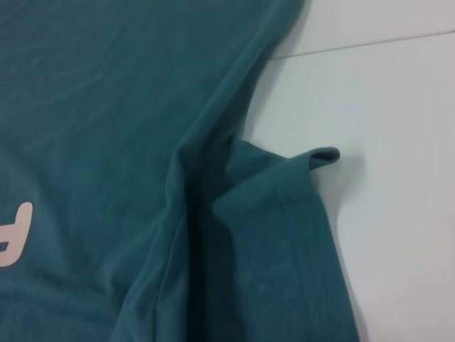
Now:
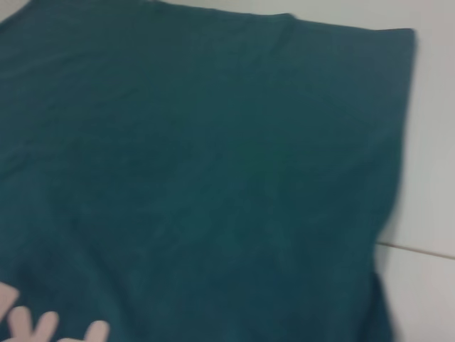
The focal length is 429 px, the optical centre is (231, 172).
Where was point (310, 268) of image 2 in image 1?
[226, 97]
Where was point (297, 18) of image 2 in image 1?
out of view
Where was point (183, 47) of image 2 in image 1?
out of view
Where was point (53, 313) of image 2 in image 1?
out of view
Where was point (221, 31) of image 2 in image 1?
out of view
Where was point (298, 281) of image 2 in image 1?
[215, 112]
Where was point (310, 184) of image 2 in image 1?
[222, 22]
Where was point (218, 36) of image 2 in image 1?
out of view
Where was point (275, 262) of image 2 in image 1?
[191, 103]
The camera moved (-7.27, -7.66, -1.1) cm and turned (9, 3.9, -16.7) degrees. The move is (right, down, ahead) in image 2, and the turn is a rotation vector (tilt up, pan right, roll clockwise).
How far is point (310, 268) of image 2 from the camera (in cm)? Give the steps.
Same point in image 1: (226, 97)
Lens distortion: small
Corrected for the turn = (226, 97) rotated by (-9, -3.9, 16.7) degrees = (209, 162)
Shift in y = 162 − 268 = -106 px
Pixels from centre = 162 − 172 = -10 px
Depth = (focal length × move down − pixels from centre × move ahead) ÷ shift = (429 × (-7.66) − (-10) × (-1.1)) ÷ (-106) = (-3286.14 − 11) ÷ (-106) = -3297.14 ÷ (-106) = 31.1 cm
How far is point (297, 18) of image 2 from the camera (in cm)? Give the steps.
Same point in image 1: out of view, so can't triangulate
Depth ≈ 60.2 cm
